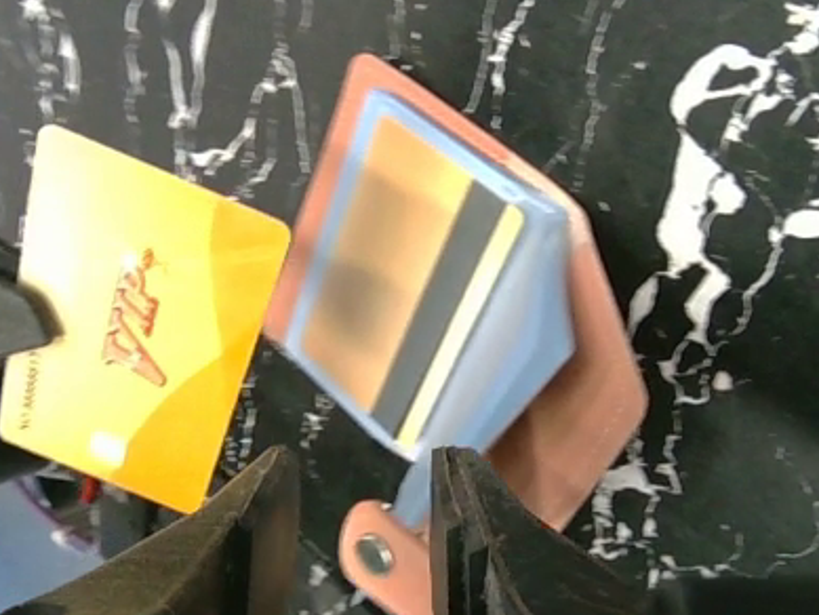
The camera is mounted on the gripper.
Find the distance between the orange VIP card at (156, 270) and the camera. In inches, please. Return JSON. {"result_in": 6.8}
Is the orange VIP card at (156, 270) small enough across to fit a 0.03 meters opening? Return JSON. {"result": false}
